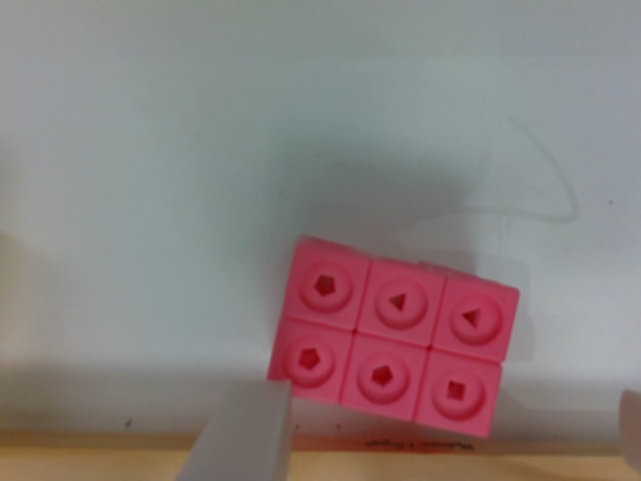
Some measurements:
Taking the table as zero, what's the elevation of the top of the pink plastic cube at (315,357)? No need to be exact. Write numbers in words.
Four centimetres.
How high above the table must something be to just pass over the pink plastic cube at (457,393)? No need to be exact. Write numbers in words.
Four centimetres.
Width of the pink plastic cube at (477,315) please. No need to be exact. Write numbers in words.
Two centimetres.
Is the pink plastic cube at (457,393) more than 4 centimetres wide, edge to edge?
No.
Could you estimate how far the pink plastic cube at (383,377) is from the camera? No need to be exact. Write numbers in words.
Sixteen centimetres.
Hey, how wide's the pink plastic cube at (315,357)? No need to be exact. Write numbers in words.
Two centimetres.
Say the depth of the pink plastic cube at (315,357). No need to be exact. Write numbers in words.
Sixteen centimetres.
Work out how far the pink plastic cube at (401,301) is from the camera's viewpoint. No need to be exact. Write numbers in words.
Sixteen centimetres.
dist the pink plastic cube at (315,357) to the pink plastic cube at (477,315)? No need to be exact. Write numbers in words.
Four centimetres.
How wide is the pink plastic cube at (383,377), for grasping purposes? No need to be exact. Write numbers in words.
Two centimetres.
